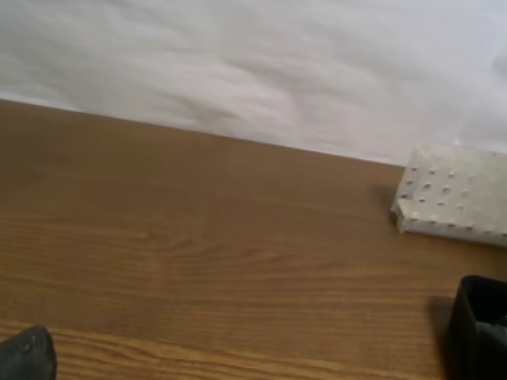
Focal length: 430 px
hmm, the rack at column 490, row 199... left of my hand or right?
Right
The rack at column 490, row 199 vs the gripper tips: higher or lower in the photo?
Higher
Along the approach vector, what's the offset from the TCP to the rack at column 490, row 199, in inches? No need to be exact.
Approx. 14 in
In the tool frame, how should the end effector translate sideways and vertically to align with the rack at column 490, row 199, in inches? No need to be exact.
Right: 9 in, down: 5 in
